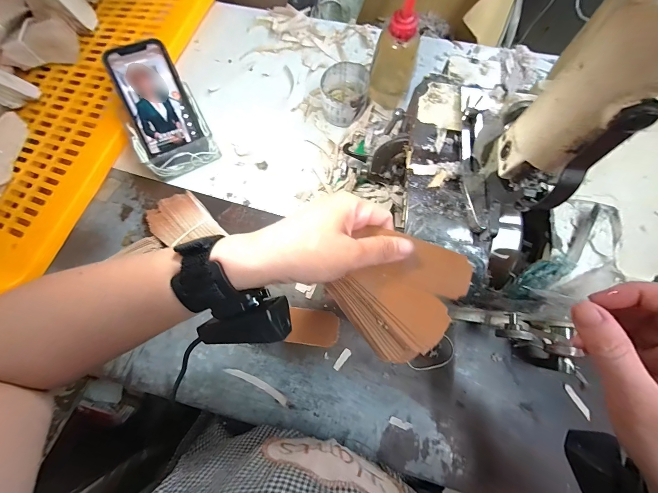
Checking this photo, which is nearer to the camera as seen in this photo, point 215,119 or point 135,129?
point 135,129

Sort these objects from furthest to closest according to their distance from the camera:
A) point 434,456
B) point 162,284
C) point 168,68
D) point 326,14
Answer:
point 326,14
point 168,68
point 434,456
point 162,284

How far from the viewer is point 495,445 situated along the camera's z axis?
33.9cm

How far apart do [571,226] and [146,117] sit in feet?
1.621

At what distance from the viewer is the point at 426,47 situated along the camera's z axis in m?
0.486

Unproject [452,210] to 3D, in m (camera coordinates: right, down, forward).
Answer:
(0.109, -0.032, 0.257)

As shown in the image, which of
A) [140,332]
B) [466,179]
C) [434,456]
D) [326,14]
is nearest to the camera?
[140,332]

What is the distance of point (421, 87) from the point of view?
29.8 cm

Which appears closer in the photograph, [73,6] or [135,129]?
[135,129]

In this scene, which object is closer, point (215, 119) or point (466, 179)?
point (466, 179)

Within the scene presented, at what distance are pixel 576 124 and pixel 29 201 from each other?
0.588 m

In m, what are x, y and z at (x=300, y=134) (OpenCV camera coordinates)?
(-0.042, -0.168, 0.438)

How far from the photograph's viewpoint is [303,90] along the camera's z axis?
46.0cm

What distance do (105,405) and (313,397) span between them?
81.7 cm

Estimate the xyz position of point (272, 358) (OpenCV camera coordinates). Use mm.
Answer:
(-70, 137, 357)

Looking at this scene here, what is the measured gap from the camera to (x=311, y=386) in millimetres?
349

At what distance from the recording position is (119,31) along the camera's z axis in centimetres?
47.3

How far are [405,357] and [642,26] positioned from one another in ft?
0.698

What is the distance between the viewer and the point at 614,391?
0.163 m

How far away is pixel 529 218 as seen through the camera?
28.4 cm

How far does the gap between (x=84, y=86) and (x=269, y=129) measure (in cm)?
29.9

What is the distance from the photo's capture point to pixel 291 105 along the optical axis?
0.450 metres

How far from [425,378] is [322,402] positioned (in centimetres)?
12.8
